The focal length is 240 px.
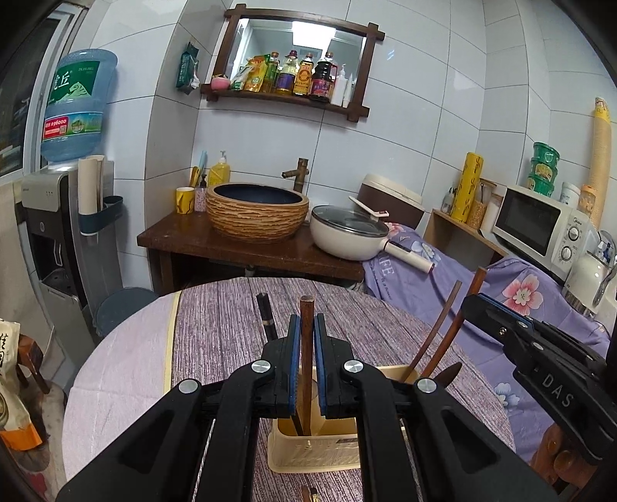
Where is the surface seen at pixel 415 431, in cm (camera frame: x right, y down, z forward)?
(3.3, 5.3, 5.3)

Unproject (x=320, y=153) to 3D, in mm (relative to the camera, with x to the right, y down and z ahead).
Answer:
(56, -493, 1023)

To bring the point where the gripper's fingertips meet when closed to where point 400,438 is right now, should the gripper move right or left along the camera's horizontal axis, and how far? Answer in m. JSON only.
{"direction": "right", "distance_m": 0.024}

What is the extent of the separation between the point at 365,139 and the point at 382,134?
0.094 m

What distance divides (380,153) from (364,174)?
0.443ft

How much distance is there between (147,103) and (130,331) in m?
0.708

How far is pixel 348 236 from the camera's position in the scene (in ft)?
2.383

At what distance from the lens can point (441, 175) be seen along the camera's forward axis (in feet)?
3.559

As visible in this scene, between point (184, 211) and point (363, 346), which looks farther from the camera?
point (184, 211)

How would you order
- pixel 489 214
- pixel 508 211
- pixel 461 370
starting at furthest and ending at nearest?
pixel 489 214 > pixel 508 211 > pixel 461 370

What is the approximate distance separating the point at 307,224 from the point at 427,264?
1.788 feet

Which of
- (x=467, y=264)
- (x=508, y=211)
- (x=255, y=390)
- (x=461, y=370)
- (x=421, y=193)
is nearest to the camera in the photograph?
(x=255, y=390)

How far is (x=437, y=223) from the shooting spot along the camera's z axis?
3.843 feet

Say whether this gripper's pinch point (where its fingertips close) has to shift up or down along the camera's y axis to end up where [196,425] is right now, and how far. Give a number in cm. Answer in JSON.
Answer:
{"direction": "down", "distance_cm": 1.6}

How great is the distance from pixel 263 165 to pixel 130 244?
0.685m

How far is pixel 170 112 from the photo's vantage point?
25.62 inches

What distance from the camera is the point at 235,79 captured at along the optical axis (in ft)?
2.516

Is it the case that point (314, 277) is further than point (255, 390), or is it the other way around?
point (314, 277)

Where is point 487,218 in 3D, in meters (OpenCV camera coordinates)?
(0.832, -0.192, 0.855)

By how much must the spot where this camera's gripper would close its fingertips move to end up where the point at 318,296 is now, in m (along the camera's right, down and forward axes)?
(0.026, 0.055, 0.443)

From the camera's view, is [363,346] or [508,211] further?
[508,211]

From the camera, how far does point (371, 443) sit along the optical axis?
4.5cm

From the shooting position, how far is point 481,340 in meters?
0.558

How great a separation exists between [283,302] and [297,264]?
0.226 metres

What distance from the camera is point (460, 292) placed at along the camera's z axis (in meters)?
0.679

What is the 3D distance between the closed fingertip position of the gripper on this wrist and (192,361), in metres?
0.299

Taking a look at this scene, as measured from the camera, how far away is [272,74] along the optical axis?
0.783m
